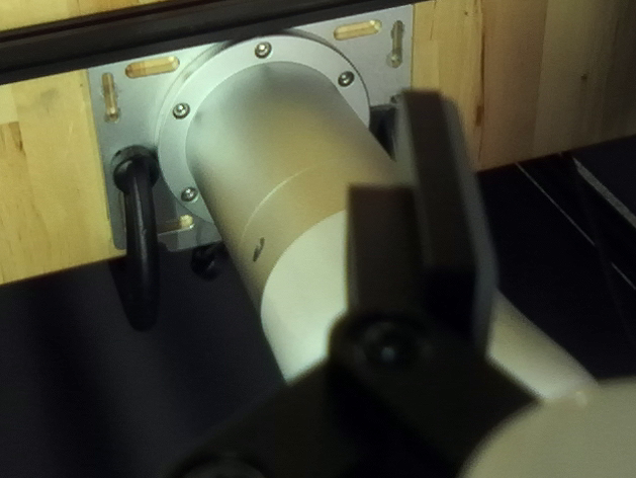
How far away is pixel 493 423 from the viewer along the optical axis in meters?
0.094

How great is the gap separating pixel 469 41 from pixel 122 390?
0.392 m

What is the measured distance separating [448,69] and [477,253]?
0.545m

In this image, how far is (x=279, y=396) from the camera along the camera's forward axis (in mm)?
105

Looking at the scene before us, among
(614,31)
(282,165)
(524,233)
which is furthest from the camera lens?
(524,233)

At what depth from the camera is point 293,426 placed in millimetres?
101

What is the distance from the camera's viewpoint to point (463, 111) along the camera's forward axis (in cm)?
66.6

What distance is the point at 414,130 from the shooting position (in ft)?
0.423

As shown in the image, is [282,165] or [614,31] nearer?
[282,165]

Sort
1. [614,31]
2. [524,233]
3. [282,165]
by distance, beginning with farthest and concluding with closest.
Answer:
[524,233]
[614,31]
[282,165]

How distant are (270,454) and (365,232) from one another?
0.035m

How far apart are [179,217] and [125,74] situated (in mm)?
94

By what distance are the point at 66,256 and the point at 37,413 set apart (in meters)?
0.243

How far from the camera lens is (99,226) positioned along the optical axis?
620 mm

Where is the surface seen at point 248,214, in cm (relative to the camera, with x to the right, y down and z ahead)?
(-3.1, -1.1, 47.7)

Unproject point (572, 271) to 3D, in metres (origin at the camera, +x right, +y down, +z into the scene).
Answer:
(0.220, 0.027, 0.937)

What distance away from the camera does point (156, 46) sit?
558 millimetres

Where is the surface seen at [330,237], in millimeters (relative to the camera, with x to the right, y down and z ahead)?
(5, -1, 441)

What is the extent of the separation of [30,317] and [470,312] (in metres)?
0.833

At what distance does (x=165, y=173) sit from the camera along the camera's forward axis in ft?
1.994

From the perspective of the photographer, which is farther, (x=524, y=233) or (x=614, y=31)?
(x=524, y=233)

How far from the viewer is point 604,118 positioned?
0.712m
